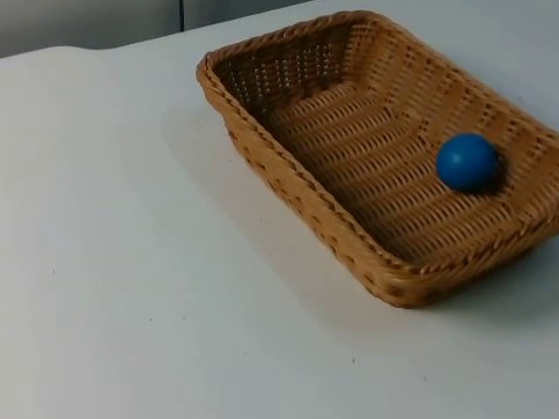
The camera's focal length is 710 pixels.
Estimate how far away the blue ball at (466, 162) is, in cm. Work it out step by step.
True size: about 4.4 cm
Edges: (466, 133), (466, 191)
Apparent size = 191 - 133 = 58 px
Distance from the camera = focal length * true size / apparent size = 710 * 4.4 / 58 = 53.9 cm
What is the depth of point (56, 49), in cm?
73.4
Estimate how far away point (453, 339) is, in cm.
48.2
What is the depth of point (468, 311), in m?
0.499
